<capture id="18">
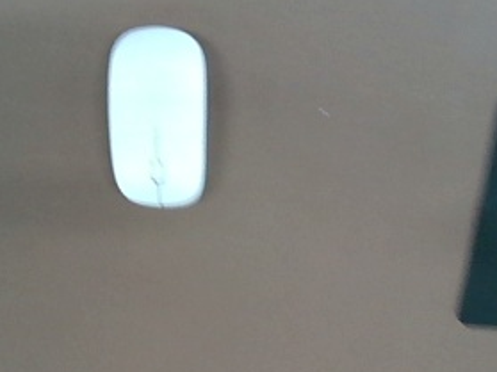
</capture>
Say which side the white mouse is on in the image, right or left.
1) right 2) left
2) left
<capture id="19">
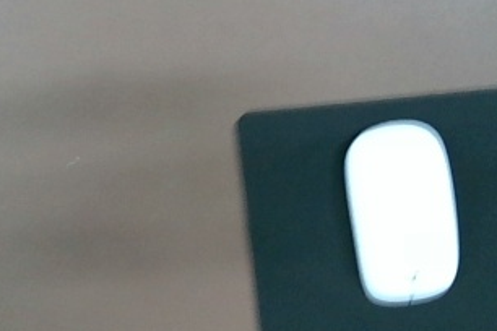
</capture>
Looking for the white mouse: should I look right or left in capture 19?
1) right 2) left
1) right
